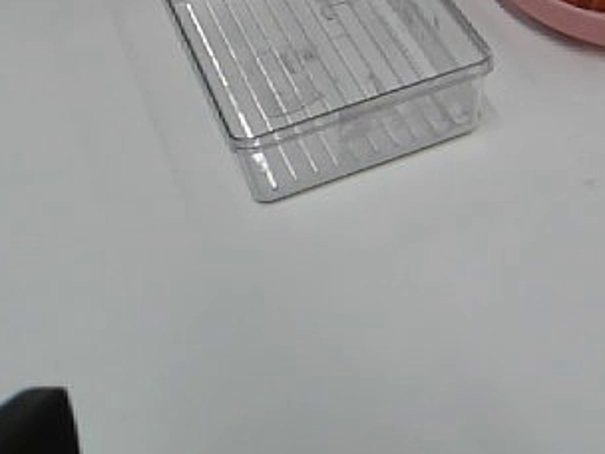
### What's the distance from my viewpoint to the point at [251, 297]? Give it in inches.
17.5 in

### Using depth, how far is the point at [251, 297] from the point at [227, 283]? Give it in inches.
0.6 in

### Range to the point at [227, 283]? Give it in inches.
17.8 in

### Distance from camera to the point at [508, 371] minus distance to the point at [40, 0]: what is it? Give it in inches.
-7.7 in

